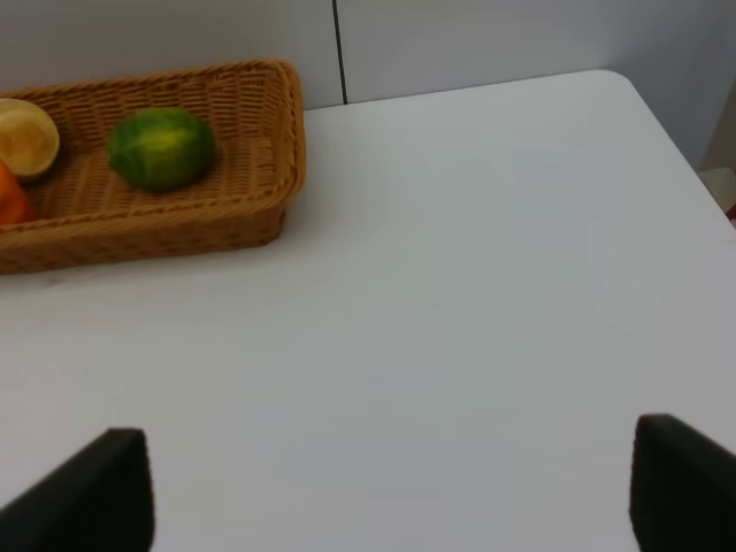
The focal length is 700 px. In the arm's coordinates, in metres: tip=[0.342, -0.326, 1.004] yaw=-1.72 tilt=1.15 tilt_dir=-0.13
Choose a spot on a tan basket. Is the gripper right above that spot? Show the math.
Tan basket: at (98, 219)
Going straight down, the gripper lands: below the image
Error right in the image: about -0.190 m
Error up in the image: about 0.312 m
Image right, in the arm's axes = (cos(yaw), sin(yaw)) = (cos(-1.72), sin(-1.72)) = (-0.149, -0.989)
Image up, in the arm's axes = (-sin(yaw), cos(yaw)) = (0.989, -0.149)
Move = error right * image right + error up * image up = -0.190 * (-0.149, -0.989) + 0.312 * (0.989, -0.149) = (0.337, 0.141) m
Goal = tip + move = (0.342, -0.326) + (0.337, 0.141) = (0.679, -0.185) m
Distance to move = sqrt(0.337^2 + 0.141^2) = 0.365 m
Lined up (within 0.02 m)? 0.365 >= 0.02, so no
